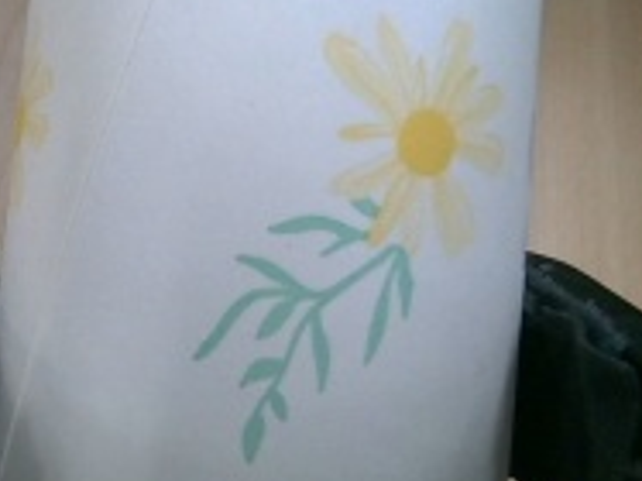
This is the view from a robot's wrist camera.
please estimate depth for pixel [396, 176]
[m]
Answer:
0.074 metres
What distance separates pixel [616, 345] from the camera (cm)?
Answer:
8.6 centimetres
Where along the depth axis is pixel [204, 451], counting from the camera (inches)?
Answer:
2.7 inches
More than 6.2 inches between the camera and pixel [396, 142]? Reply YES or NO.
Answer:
NO
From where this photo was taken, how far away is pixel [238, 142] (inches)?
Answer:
2.7 inches
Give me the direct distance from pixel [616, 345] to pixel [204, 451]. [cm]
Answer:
4.5 centimetres
